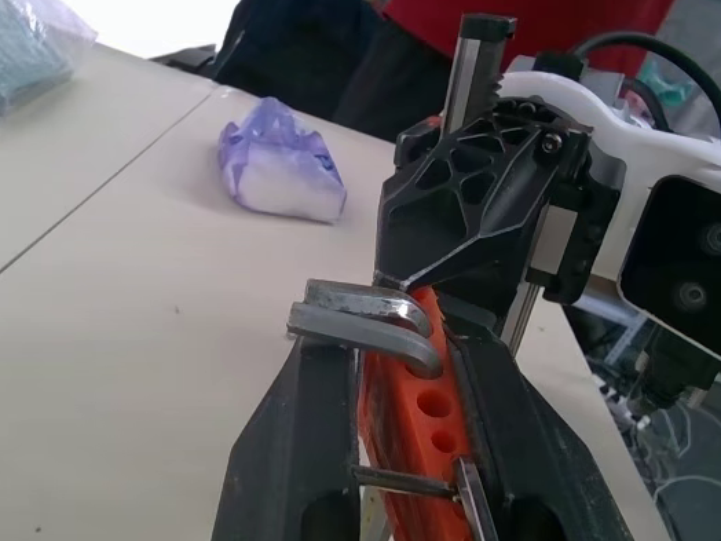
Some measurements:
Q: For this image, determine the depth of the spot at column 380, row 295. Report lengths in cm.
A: Around 8.2 cm.
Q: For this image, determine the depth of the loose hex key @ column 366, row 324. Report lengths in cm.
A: Around 7.5 cm.
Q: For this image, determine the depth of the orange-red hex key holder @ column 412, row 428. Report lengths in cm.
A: Around 6.9 cm.
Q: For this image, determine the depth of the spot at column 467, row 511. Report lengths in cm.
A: Around 6.0 cm.
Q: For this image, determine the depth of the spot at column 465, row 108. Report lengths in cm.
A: Around 13.8 cm.
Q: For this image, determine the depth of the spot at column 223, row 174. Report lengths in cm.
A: Around 42.7 cm.
